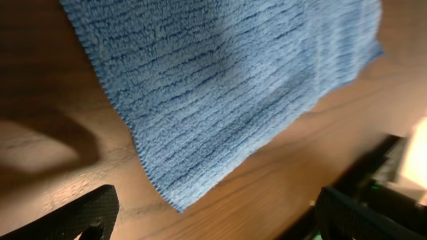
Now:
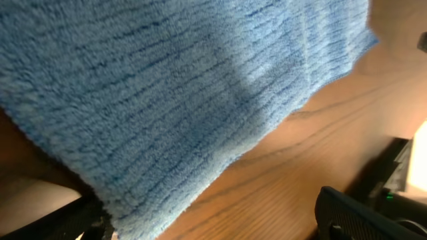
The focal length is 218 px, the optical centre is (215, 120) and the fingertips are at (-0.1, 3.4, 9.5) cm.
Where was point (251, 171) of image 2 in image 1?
[264, 160]
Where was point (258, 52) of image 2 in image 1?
[280, 67]
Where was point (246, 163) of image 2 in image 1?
[261, 154]
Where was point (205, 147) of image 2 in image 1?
[232, 141]
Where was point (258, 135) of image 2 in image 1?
[272, 133]
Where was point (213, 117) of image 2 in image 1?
[239, 120]
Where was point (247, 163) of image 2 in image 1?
[262, 153]
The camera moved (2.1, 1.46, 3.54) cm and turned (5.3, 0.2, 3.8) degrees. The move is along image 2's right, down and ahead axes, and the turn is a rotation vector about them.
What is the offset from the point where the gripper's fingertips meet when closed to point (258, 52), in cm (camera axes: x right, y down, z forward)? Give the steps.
Same point in image 1: (280, 67)
Lens distortion: small
With the camera's turn undone = (280, 67) rotated by (-5.3, -0.2, -3.8) degrees = (275, 84)
Disparity in y = 84 - 52 = 32 px
Pixels from centre = 84 - 120 = -36 px
Depth = (focal length * move down - pixels from centre * move ahead) / disparity = (218 * 1.46 - (-36) * 3.54) / 32 = (318.28 - (-127.44)) / 32 = 445.72 / 32 = 13.9 cm
Right of the camera = (x - centre x) * depth / focal length = (258 - 215) * 13.9 / 218 = 2.7 cm
Down from the camera = (y - centre y) * depth / focal length = (52 - 120) * 13.9 / 218 = -4.3 cm
Offset = (right, down, depth) - fingertips = (2.7, -4.3, 13.9) - (-0.1, 3.4, 9.5) = (2.8, -7.7, 4.4) cm
Is that point where the fingertips would close? no
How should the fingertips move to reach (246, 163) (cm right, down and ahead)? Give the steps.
Same point in image 1: (261, 154)
Lens distortion: small
With the camera's turn undone = (261, 154) rotated by (-5.3, -0.2, -3.8) degrees = (264, 172)
Disparity in x = 264 - 246 = 18 px
Pixels from centre = 264 - 215 = 49 px
Depth = (focal length * move right - pixels from centre * move ahead) / disparity = (218 * 2.1 - 49 * 3.54) / 18 = (457.8 - 173.46) / 18 = 284.34 / 18 = 15.8 cm
Right of the camera = (x - centre x) * depth / focal length = (246 - 215) * 15.8 / 218 = 2.2 cm
Down from the camera = (y - centre y) * depth / focal length = (163 - 120) * 15.8 / 218 = 3.1 cm
Offset = (right, down, depth) - fingertips = (2.2, 3.1, 15.8) - (-0.1, 3.4, 9.5) = (2.3, -0.3, 6.3) cm
Is that point where the fingertips would close? no
